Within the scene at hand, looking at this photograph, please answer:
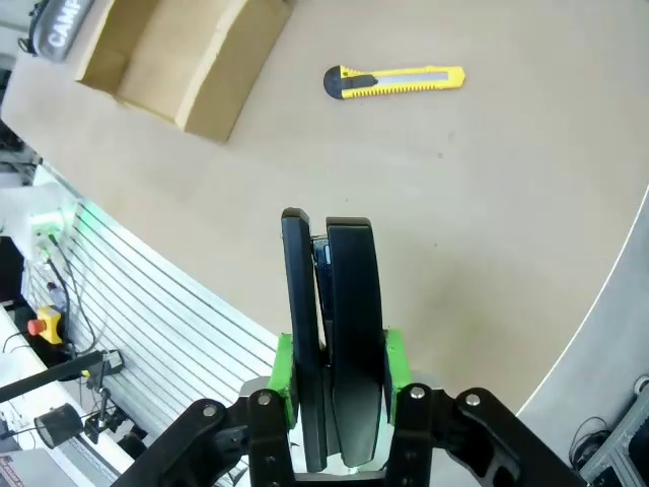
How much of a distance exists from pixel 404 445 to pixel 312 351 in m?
0.059

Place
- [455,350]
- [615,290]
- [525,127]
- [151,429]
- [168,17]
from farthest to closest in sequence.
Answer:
[615,290] > [151,429] > [168,17] > [455,350] > [525,127]

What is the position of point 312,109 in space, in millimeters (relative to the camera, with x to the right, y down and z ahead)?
(-13, -154, 376)

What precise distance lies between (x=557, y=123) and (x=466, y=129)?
97 mm

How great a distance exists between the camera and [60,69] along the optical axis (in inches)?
20.15

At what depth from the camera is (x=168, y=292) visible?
0.636 m

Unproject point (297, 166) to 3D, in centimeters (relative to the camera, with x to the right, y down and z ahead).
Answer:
(-3.0, -9.1, 38.9)

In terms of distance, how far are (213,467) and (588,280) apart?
373 millimetres

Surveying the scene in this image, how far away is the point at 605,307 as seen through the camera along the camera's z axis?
102.8 centimetres

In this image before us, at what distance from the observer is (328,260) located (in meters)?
0.136

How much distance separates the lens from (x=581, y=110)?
290 mm

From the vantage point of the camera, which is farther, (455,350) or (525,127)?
(455,350)

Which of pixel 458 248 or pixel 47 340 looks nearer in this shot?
pixel 458 248

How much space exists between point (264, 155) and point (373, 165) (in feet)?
0.410

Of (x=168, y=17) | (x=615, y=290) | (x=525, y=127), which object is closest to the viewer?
(x=525, y=127)

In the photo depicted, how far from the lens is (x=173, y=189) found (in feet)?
1.456

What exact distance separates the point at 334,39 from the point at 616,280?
4.119 ft

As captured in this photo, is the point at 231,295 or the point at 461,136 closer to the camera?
the point at 461,136

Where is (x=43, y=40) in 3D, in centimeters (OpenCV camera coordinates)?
(-53.2, -39.8, 45.7)

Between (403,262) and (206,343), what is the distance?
1.374ft

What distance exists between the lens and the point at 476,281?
34.6 cm

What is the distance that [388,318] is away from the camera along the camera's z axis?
378 millimetres

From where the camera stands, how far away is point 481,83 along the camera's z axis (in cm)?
32.0
